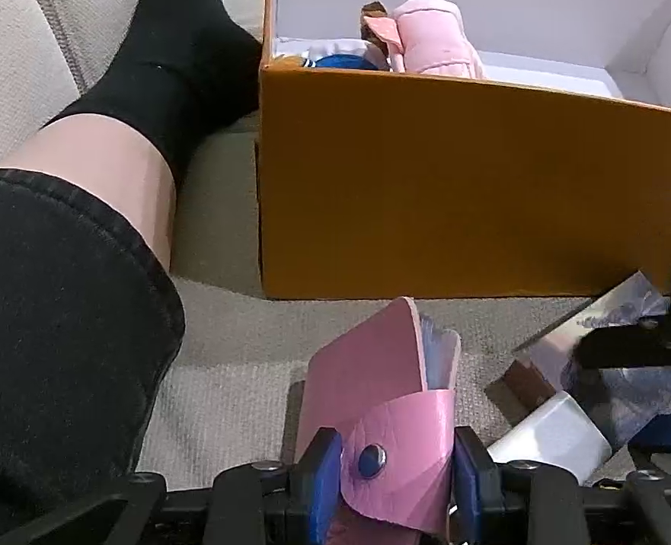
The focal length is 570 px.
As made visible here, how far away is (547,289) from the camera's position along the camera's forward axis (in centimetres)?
26.3

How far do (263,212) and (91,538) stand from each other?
0.476 ft

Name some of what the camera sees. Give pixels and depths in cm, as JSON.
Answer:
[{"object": "black sock", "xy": [168, 25], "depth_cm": 34.3}, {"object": "pink plush toy", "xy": [434, 37], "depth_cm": 23.7}, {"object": "blue snap button", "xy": [371, 462], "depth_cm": 13.1}]

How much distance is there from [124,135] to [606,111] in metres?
0.204

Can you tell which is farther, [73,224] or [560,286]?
[560,286]

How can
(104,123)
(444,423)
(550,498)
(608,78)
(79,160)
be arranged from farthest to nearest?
(608,78) > (104,123) > (79,160) > (444,423) > (550,498)

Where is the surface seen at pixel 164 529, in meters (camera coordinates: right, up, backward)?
(-0.030, -0.043, -0.087)

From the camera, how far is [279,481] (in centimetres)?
10.1

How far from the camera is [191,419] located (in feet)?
0.721

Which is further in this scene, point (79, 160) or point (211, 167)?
point (211, 167)

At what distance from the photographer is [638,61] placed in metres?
0.386

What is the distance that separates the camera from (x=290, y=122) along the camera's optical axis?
17.6cm

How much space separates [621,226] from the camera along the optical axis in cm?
22.4

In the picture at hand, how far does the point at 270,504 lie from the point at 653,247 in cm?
22.1

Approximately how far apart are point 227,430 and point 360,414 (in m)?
0.088

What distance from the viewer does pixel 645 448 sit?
0.201 meters

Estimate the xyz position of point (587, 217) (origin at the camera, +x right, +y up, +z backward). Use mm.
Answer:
(103, 24, -219)

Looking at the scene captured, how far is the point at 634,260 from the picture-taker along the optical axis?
0.246m
